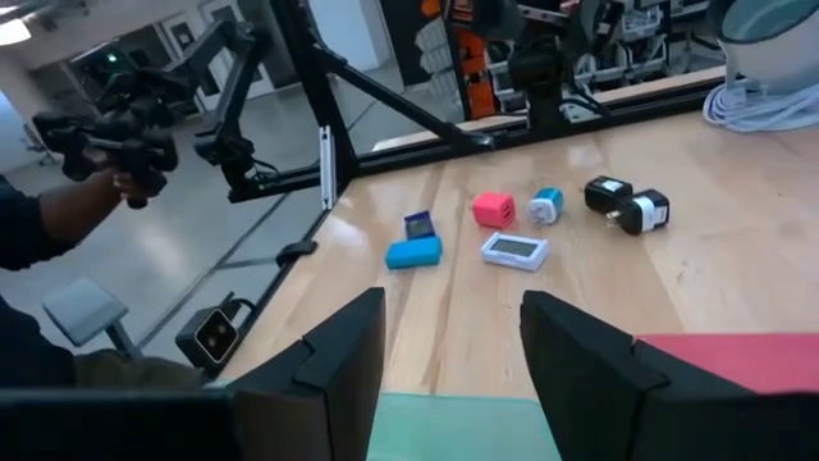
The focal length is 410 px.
**Question:** How far forward, along the gripper's axis, is the black charger seen at column 641, row 215 from the tips of the jaws? (in inches)
**Answer:** 10.9 inches

**Question:** What lateral offset do the fingertips have to make up to be aligned with the black charger seen at column 641, row 215? (in inches)
**Answer:** right by 8.3 inches

